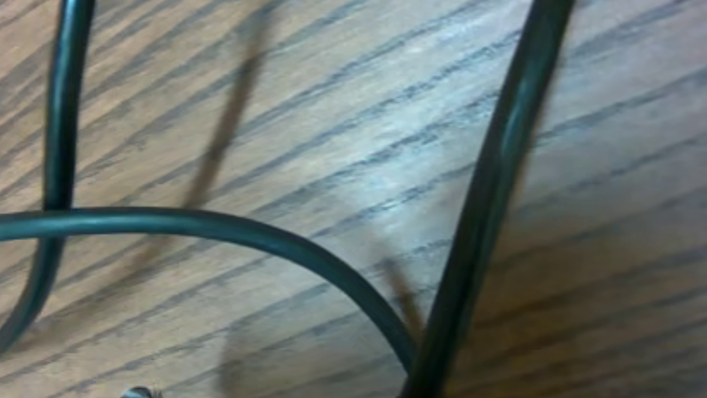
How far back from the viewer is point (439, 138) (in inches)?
4.34

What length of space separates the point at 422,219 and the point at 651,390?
4.8 cm

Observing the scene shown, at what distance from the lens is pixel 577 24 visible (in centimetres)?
10.5

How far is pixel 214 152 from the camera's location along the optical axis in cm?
12.1

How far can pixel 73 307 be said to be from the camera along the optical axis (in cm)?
12.8

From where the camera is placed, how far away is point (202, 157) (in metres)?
0.12

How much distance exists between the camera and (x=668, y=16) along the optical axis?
10.2 centimetres

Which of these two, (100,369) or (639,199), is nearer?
(639,199)

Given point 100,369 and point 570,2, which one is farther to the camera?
point 100,369

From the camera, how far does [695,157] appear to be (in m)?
0.10

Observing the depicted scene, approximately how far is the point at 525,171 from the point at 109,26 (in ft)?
0.33

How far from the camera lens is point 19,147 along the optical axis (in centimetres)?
13.4

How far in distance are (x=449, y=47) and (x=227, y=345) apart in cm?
7.6

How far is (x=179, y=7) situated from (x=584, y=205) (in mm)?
94

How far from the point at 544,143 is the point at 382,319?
0.144 ft

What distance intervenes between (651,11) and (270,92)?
71 mm

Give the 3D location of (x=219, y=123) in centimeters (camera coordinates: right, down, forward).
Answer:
(-3.0, -1.7, 12.1)

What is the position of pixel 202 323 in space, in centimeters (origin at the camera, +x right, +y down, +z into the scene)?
(-3.4, 2.8, 12.0)

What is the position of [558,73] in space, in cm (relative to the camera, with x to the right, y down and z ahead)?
(3.6, -2.2, 10.6)

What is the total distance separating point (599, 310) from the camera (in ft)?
0.34
